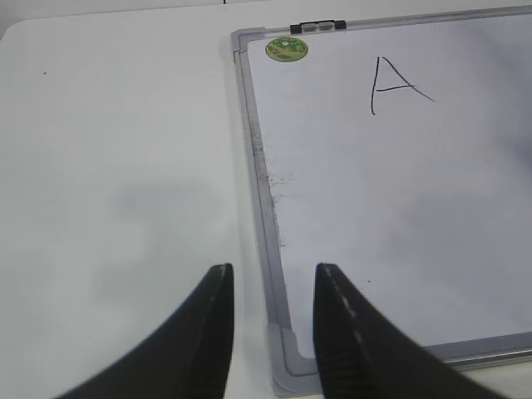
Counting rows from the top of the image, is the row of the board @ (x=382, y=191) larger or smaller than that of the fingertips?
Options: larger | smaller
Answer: smaller
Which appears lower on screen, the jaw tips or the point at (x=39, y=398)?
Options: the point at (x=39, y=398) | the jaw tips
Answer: the point at (x=39, y=398)
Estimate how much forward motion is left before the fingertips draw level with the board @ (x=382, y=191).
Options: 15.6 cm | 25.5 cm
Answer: 25.5 cm
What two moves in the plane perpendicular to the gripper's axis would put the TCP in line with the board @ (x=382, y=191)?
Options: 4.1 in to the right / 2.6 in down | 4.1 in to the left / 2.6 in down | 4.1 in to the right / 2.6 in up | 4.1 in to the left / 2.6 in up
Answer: 4.1 in to the right / 2.6 in down
